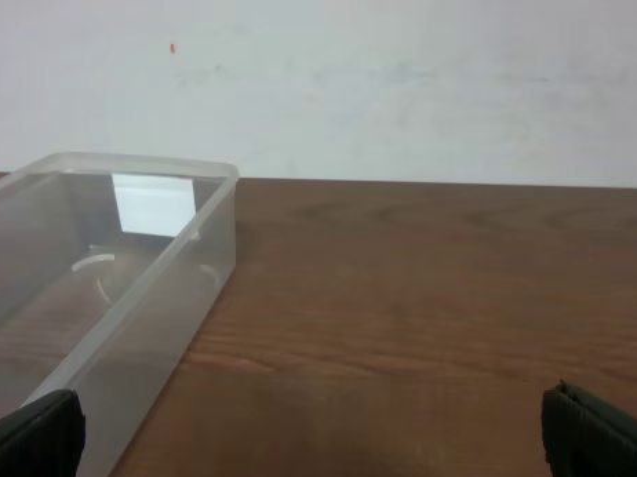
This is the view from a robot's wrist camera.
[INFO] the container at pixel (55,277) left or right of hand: left
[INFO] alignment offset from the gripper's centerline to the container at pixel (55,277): left 24.9 cm, down 13.1 cm
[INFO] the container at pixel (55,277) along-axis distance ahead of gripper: 28.3 cm
